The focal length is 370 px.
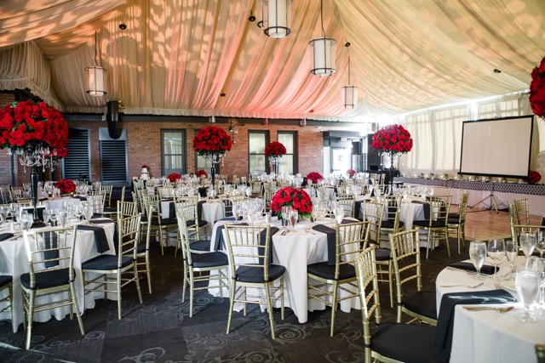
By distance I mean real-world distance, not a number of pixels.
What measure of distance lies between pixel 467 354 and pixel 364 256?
84 cm

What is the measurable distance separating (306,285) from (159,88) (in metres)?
10.6

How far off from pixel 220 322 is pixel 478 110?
12.5 meters

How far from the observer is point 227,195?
7551 mm

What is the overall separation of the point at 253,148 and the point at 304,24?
6002mm

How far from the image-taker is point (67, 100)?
1240cm

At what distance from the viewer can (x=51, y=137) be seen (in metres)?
4.57

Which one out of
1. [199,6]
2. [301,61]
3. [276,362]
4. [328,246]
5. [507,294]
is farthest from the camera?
[301,61]

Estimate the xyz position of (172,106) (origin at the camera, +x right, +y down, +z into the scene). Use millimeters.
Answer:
(-3682, -2758, 13648)

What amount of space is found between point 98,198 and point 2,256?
4.01 m

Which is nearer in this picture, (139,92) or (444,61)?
(444,61)

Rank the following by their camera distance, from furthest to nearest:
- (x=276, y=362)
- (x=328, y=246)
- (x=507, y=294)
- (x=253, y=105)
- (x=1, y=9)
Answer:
(x=253, y=105) → (x=1, y=9) → (x=328, y=246) → (x=276, y=362) → (x=507, y=294)

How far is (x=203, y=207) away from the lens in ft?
22.0

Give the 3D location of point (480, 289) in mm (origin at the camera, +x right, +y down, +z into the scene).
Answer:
(1259, 654, 2242)

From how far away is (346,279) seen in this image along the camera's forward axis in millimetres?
3564

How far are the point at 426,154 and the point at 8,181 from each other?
14.2 metres

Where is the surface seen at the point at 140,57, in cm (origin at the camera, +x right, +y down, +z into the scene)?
(-392, -371, 1105)

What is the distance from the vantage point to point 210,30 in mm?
10258

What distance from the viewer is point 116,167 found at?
44.3 feet

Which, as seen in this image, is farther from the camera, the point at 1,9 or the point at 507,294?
the point at 1,9

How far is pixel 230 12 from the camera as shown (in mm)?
9812

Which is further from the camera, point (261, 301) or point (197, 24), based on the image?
point (197, 24)

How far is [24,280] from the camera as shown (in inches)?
141
